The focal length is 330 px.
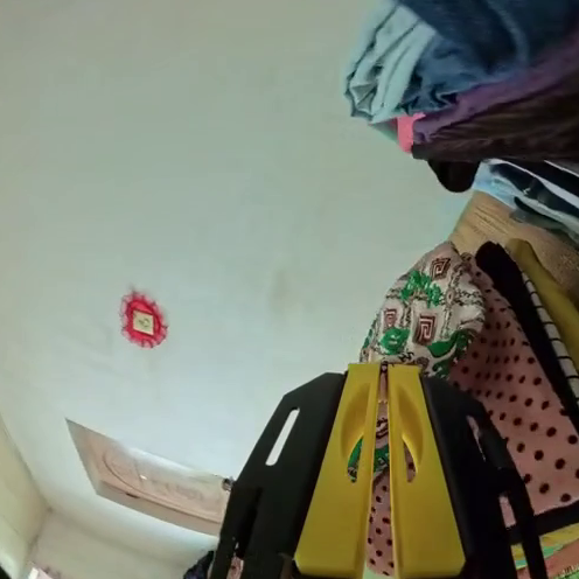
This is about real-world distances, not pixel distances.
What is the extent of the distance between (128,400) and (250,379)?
34.72 inches

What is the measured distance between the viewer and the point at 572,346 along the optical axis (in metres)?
0.259

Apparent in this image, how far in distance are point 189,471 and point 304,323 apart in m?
1.695

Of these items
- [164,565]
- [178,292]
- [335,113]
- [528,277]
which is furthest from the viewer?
[164,565]

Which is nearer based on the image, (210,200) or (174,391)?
(210,200)

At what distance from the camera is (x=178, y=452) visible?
2.027m

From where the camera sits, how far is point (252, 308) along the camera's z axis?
4.774 feet

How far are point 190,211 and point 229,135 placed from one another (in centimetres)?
32.9

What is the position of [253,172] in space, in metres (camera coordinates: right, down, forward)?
(-0.145, -0.435, 1.228)

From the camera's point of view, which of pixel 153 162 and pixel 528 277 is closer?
pixel 528 277

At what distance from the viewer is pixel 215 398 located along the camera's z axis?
1.718 meters

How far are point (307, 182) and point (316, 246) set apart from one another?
24.5 centimetres

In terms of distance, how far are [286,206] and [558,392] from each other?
1.133 metres

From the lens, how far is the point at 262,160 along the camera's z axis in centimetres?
120.4

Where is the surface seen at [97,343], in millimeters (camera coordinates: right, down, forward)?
(-1100, 239, 1737)

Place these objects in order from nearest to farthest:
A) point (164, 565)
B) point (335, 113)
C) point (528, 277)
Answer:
point (528, 277)
point (335, 113)
point (164, 565)

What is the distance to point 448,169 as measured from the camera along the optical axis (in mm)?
464

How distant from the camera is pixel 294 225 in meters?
1.274

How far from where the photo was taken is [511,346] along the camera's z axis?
0.317 metres

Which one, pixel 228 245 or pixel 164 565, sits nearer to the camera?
pixel 228 245

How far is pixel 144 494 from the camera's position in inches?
104.14

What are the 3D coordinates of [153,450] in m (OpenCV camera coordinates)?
(-1.019, 1.041, 2.078)

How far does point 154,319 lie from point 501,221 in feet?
4.936
